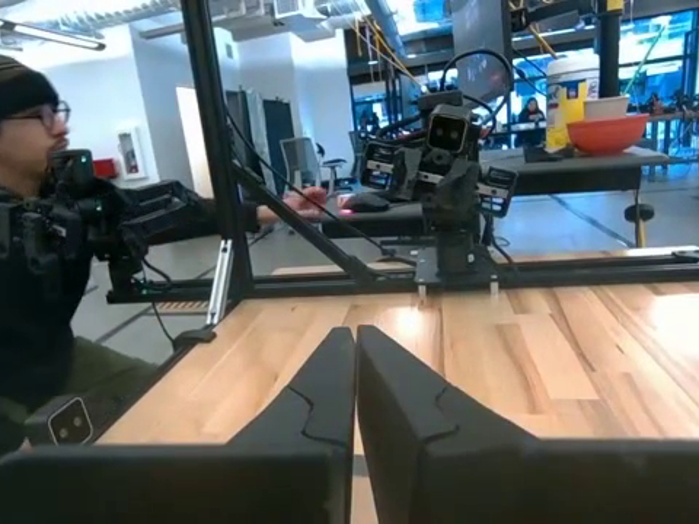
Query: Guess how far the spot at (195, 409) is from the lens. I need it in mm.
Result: 483
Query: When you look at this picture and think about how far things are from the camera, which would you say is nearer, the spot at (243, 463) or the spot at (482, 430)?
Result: spot at (243, 463)
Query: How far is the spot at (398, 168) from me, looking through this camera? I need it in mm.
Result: 583
